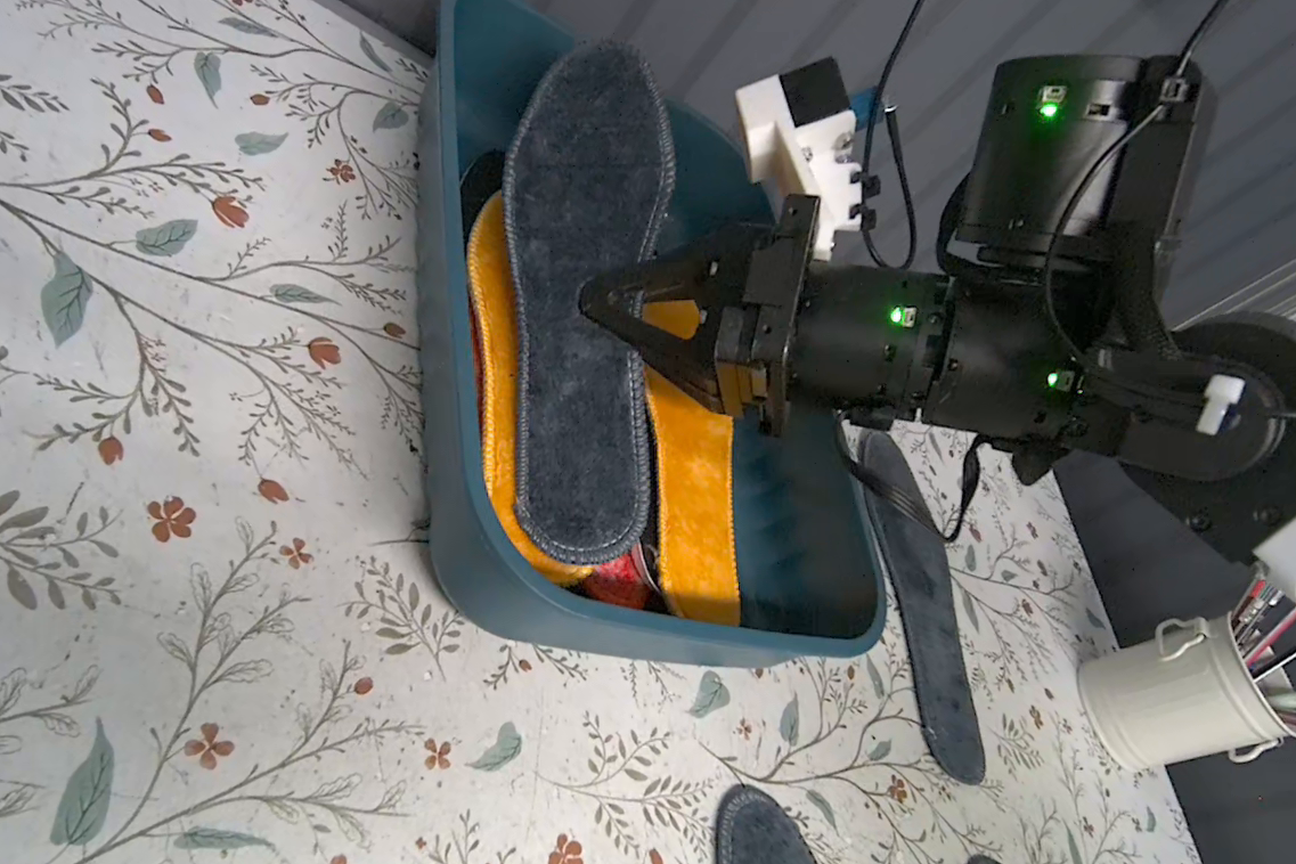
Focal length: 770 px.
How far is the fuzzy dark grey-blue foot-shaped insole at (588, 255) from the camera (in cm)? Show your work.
True size ≈ 24.4 cm
Edge pixels: (588, 45), (588, 564)
Size in pixels = 564 - 45 = 519 px
Depth = focal length × true size / size in pixels = 770 × 24.4 / 519 = 36.2 cm
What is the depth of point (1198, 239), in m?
0.662
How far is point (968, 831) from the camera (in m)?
0.475
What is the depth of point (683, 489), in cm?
40.1
